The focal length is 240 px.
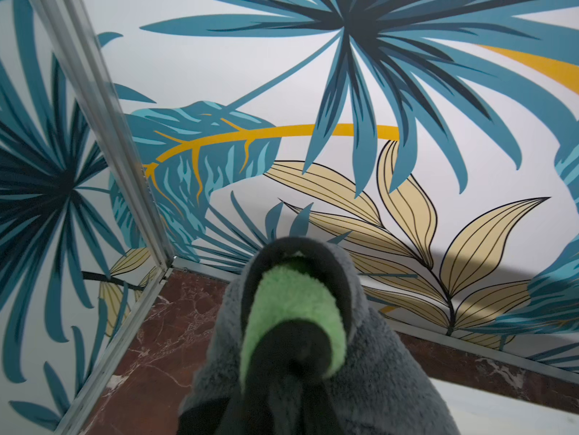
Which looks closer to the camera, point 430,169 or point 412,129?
point 412,129

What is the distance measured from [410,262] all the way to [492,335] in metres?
0.281

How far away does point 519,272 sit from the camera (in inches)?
15.65

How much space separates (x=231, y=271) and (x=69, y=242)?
310 millimetres

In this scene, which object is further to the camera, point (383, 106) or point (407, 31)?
point (383, 106)

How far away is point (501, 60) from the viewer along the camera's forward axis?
0.230 m

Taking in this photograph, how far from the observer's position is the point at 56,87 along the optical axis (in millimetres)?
273

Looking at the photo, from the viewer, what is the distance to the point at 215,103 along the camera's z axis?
304mm

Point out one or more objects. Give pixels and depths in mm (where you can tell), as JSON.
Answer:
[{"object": "leaf-print wall", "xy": [496, 263], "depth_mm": 395}, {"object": "cloth", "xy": [384, 377]}]

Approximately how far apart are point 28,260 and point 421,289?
0.608 meters

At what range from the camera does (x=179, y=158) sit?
14.80 inches

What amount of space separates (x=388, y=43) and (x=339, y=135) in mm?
97

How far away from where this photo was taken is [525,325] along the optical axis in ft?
1.581

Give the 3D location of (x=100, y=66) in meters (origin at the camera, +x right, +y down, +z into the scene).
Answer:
(-0.235, -0.175, 0.290)

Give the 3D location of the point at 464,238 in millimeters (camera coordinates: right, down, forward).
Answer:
(259, 30, 374)

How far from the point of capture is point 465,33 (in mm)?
222

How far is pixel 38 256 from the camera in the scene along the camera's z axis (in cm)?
29.7

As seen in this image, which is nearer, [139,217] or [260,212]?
[260,212]
